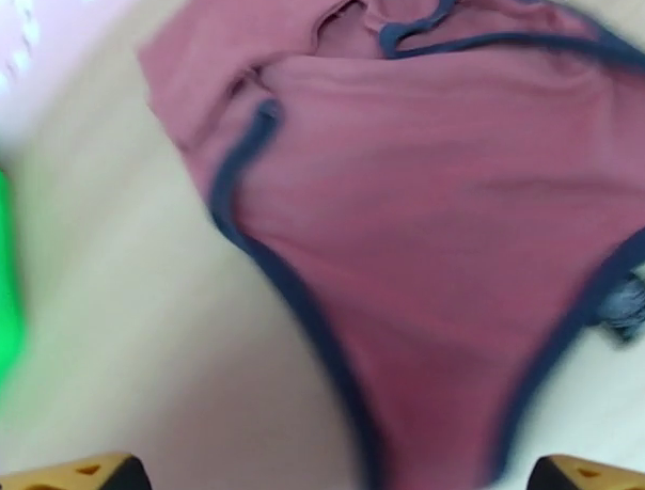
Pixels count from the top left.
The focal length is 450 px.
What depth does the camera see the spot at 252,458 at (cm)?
24.8 cm.

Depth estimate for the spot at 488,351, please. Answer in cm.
20.8 cm.

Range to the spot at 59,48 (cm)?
47.7 cm.

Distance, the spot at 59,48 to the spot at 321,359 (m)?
0.542 m.

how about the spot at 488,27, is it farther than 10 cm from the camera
Yep.

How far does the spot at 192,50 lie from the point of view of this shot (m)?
0.378 m.

